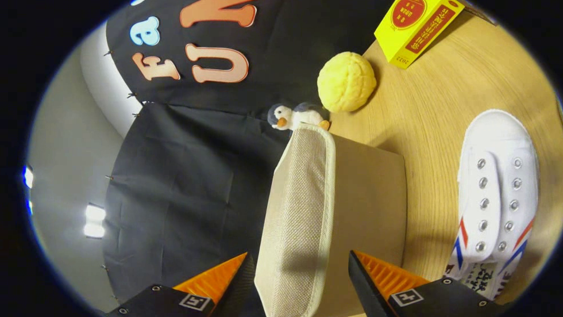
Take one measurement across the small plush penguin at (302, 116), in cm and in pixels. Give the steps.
Real size: about 18.4 cm
Edge pixels: (267, 116), (323, 116)
Size in the image = 323 - 267 = 56 px
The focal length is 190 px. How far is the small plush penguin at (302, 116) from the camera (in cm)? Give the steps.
Depth = focal length * real size / size in the image = 190 * 18.4 / 56 = 62.4 cm
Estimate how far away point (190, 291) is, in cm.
7.4
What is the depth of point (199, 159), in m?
0.991
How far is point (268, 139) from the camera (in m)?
1.052
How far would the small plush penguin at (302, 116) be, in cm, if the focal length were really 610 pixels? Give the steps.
Depth = focal length * real size / size in the image = 610 * 18.4 / 56 = 200.4 cm
